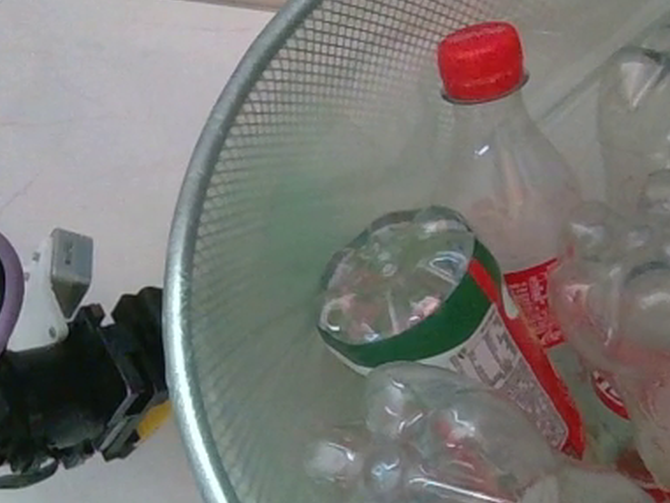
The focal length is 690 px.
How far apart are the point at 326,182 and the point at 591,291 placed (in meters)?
0.100

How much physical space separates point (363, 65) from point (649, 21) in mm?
102

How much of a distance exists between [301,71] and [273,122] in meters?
0.020

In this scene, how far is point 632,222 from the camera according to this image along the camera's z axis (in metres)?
0.202

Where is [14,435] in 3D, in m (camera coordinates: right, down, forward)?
(-0.155, 0.089, 0.334)

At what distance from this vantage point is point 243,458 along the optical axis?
0.571 ft

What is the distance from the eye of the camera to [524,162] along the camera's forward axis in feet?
0.832

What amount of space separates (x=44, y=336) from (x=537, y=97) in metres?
0.281

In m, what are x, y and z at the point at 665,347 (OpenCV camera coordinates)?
(0.097, 0.028, 0.197)

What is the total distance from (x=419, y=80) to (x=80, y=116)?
49.1 centimetres

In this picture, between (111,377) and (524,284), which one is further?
(111,377)

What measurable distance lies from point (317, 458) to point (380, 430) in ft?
0.063

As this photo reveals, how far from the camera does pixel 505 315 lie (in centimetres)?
22.4

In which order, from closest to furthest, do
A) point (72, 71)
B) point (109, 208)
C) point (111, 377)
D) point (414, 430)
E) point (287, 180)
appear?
1. point (414, 430)
2. point (287, 180)
3. point (111, 377)
4. point (109, 208)
5. point (72, 71)

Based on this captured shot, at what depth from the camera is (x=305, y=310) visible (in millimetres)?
233

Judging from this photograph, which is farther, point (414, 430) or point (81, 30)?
point (81, 30)

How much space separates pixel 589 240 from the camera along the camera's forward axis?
20.6 centimetres

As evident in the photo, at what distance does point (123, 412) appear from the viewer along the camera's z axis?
365 mm

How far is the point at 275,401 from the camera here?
201 millimetres

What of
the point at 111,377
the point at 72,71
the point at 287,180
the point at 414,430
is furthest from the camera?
the point at 72,71

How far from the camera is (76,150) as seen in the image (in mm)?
646

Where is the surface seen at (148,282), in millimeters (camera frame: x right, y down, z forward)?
(-147, 25, 550)

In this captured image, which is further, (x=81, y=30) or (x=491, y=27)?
(x=81, y=30)
